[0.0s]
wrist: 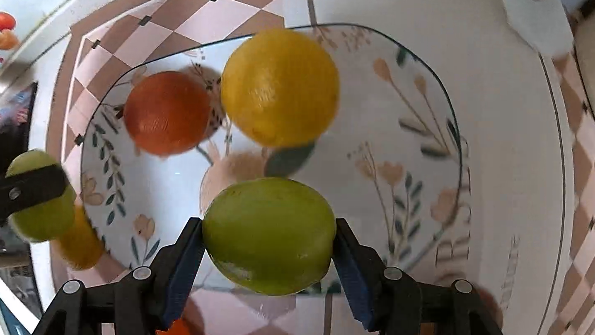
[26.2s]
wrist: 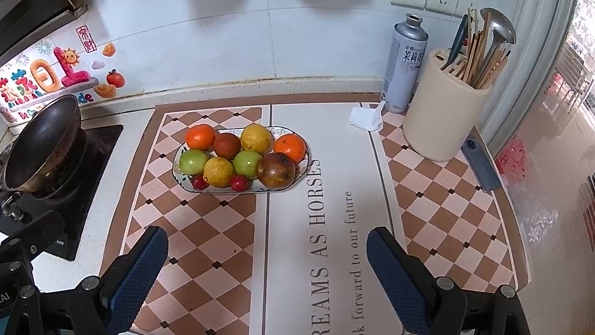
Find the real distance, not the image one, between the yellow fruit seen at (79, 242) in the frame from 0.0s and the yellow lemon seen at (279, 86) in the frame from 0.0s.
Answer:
Straight line: 19.4cm.
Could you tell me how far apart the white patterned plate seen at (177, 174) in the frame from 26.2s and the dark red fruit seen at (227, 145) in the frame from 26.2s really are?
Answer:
Looks like 12.1cm.
